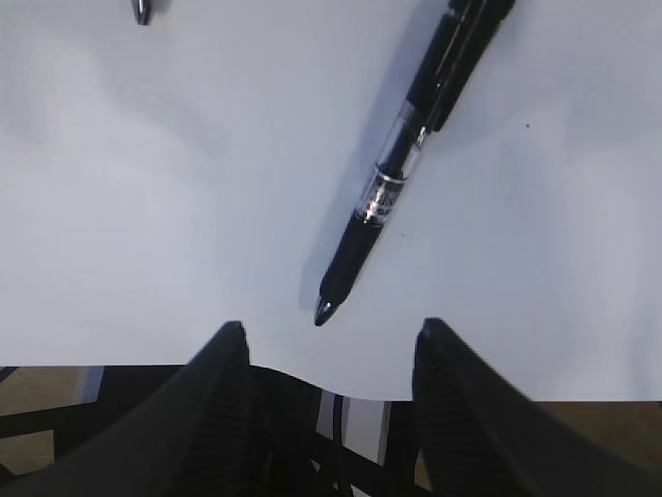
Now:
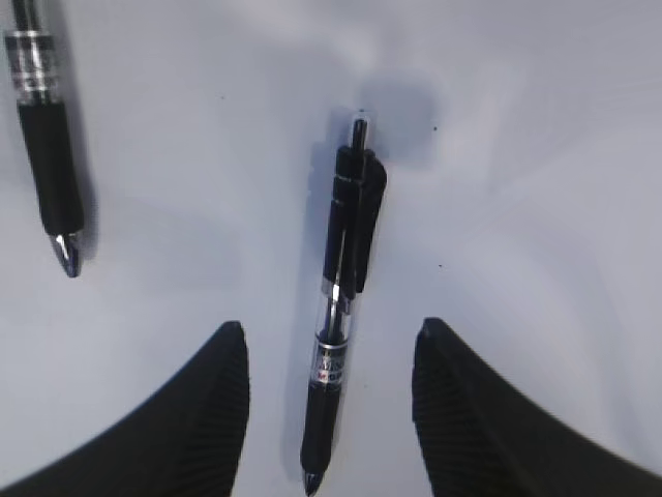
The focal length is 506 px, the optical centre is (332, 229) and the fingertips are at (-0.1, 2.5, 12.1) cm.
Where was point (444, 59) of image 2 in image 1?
out of view
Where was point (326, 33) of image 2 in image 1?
out of view
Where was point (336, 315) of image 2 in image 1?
[406, 147]
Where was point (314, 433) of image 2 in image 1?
[342, 265]
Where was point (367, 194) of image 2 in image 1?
[488, 13]
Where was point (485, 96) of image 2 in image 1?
out of view
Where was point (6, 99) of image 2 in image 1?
out of view
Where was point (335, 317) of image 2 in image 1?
[404, 149]
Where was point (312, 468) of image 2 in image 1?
[329, 299]
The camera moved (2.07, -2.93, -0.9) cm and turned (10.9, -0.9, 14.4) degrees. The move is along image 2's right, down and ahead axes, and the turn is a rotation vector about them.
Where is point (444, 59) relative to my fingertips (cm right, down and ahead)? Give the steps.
Same point in image 1: out of view, so can't triangulate
Depth ≈ 14.9 cm
Right of the camera = (x - centre x) × depth / focal length = (444 - 332) × 14.9 / 506 = 3.3 cm
Down from the camera = (y - centre y) × depth / focal length = (59 - 229) × 14.9 / 506 = -5.0 cm
Offset = (right, down, depth) - fingertips = (3.3, -5.0, 14.9) - (-0.1, 2.5, 12.1) = (3.4, -7.5, 2.8) cm
Between the fingers? no
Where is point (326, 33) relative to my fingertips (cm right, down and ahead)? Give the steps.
Same point in image 1: out of view, so can't triangulate
Depth ≈ 14.5 cm
Right of the camera = (x - centre x) × depth / focal length = (326 - 332) × 14.5 / 506 = -0.2 cm
Down from the camera = (y - centre y) × depth / focal length = (33 - 229) × 14.5 / 506 = -5.6 cm
Offset = (right, down, depth) - fingertips = (-0.2, -5.6, 14.5) - (-0.1, 2.5, 12.1) = (-0.1, -8.1, 2.4) cm
Between the fingers? no
